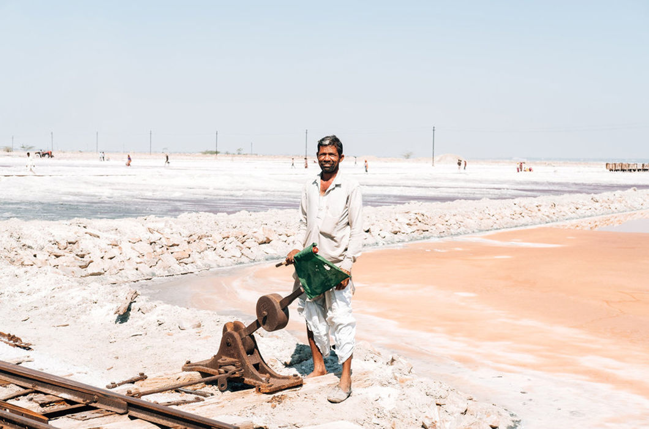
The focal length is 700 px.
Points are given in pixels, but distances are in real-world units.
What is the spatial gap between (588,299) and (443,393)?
5.04 m

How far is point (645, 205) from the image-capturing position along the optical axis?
3027 cm

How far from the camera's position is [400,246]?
50.6 ft

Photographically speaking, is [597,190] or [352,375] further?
[597,190]

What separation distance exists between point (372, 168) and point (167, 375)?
70025mm

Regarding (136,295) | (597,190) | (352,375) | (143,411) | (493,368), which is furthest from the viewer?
(597,190)

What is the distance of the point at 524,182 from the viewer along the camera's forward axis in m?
49.7

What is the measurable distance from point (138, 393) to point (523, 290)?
669 cm

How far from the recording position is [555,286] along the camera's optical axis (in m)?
10.5

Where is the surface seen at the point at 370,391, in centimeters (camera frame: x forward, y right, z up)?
(515, 33, -130)

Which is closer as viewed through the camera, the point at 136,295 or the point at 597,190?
the point at 136,295

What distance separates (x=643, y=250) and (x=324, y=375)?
11.3 metres

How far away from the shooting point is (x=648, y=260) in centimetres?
1323

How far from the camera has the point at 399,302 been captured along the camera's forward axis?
925 cm

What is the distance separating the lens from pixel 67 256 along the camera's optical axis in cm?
1123

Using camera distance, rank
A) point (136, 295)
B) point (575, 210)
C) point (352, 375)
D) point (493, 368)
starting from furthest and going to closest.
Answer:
point (575, 210) > point (136, 295) > point (493, 368) > point (352, 375)

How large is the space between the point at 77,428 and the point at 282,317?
158 centimetres

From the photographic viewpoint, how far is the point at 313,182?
17.0ft

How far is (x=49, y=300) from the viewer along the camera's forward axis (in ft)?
28.3

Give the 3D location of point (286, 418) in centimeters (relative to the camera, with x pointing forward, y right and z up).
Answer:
(472, -25, -136)

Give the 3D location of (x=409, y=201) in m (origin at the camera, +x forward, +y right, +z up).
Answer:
(26.86, 3.26, 0.48)

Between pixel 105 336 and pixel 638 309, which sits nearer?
pixel 105 336

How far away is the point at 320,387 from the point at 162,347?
6.98ft
